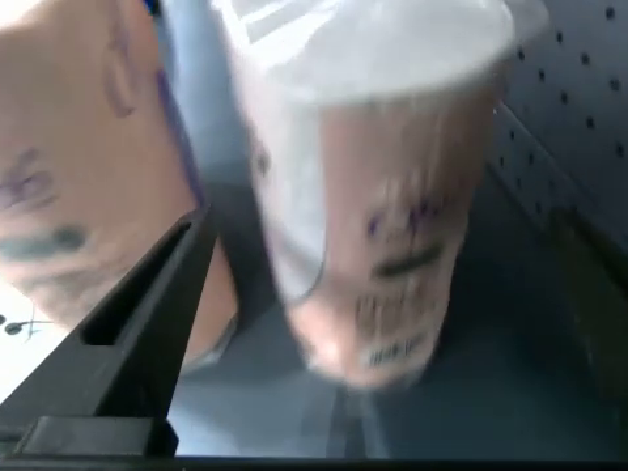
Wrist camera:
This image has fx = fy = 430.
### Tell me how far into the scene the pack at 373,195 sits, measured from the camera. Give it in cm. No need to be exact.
13

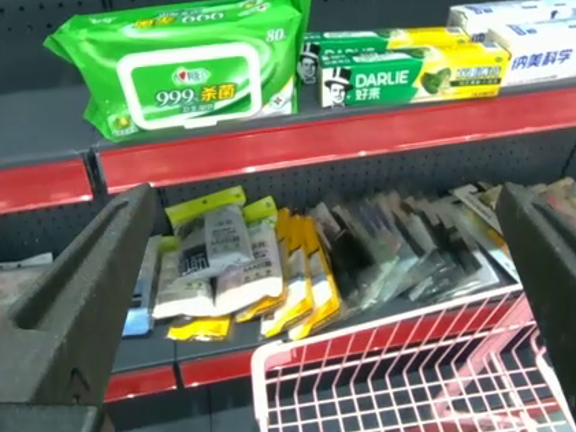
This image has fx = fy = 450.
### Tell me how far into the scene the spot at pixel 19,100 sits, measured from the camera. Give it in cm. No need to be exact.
51

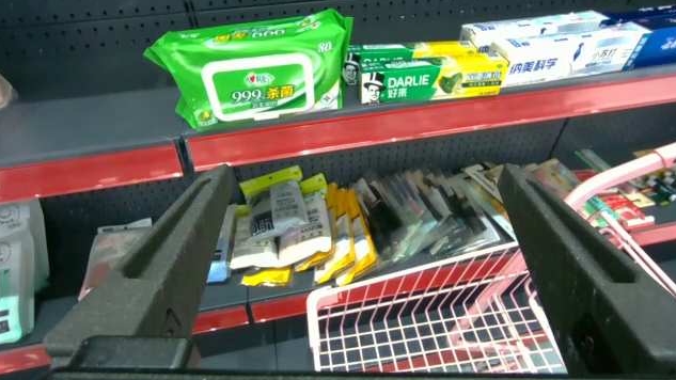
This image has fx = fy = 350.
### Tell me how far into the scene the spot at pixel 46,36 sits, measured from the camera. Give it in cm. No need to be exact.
58

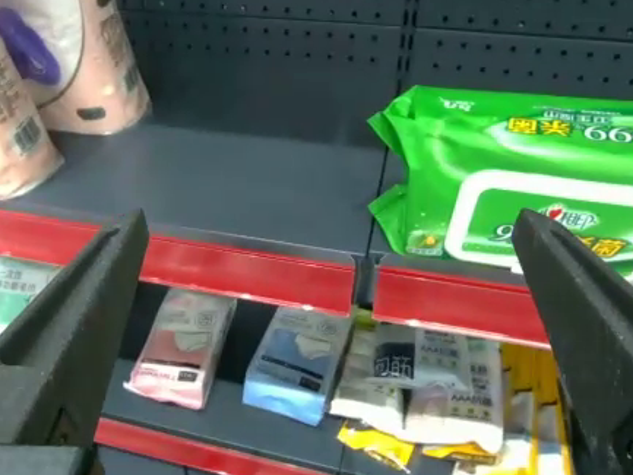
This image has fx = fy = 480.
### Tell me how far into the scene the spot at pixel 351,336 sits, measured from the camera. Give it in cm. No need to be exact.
76

